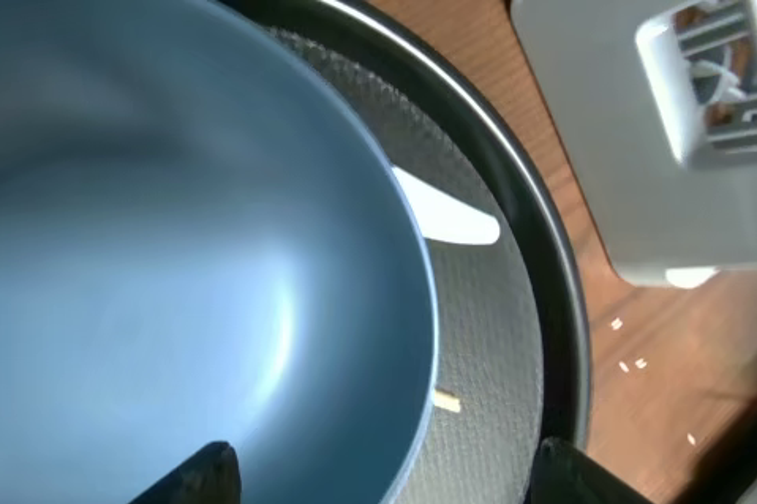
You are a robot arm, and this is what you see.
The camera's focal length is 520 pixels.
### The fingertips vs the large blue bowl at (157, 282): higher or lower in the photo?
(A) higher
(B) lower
B

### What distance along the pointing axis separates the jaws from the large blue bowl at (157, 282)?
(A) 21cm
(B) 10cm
B

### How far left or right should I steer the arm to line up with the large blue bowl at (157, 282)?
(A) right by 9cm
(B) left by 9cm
B

